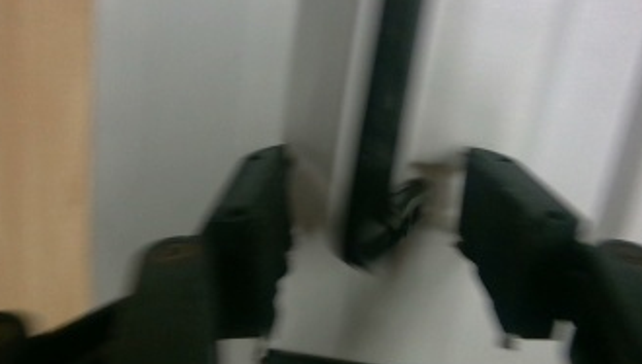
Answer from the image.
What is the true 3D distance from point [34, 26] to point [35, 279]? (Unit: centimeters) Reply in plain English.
The distance is about 16.4 centimetres.
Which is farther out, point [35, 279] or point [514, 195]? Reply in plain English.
Point [35, 279] sits farther back.
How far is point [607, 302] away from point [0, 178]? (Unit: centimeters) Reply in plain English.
About 31.6 centimetres, straight-line.
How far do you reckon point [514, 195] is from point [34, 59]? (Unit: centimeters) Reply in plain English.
I get 27.1 centimetres.
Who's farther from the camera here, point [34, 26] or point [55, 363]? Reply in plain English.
Point [34, 26], by depth.
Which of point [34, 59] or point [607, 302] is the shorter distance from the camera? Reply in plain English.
That would be point [607, 302].
